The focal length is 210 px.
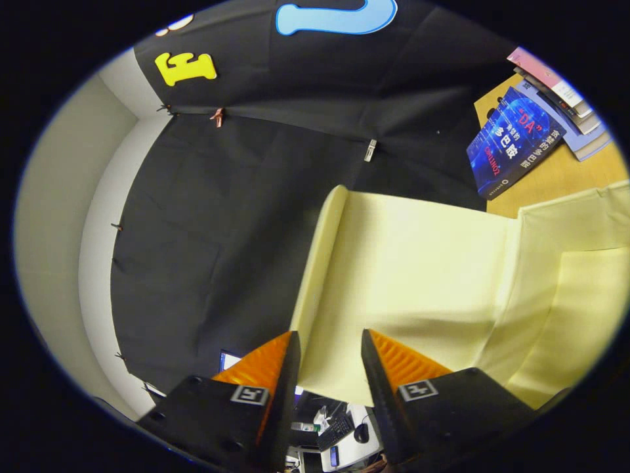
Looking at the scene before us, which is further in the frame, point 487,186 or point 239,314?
point 239,314

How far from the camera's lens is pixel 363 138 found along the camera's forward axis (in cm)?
78.6

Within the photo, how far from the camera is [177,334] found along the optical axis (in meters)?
0.720

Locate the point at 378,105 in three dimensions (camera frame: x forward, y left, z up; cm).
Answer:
(64.7, -22.8, 57.5)

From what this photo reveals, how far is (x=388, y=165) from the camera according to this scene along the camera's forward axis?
0.778m

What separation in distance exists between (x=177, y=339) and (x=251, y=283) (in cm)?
51.4

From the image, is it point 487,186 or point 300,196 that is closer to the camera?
point 487,186

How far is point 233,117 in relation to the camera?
820 millimetres

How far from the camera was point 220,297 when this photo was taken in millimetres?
740

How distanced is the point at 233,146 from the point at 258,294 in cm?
69.8

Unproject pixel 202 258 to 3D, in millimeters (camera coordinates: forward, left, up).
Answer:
(755, 440, -93)

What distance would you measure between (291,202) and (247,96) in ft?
1.943

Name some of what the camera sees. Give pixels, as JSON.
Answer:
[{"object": "storage box", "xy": [586, 296]}, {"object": "wooden tabletop", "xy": [567, 178]}]

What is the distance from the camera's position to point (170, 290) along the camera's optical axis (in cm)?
74.0

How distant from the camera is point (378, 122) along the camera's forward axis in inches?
28.19

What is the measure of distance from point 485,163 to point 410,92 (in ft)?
1.434

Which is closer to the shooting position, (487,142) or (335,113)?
(487,142)

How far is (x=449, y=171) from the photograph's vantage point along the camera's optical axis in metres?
0.706
